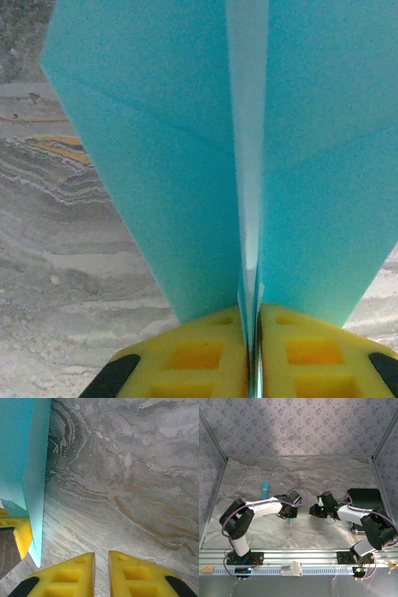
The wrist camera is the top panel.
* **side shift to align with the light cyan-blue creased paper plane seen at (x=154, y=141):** 2.2 centimetres to the left
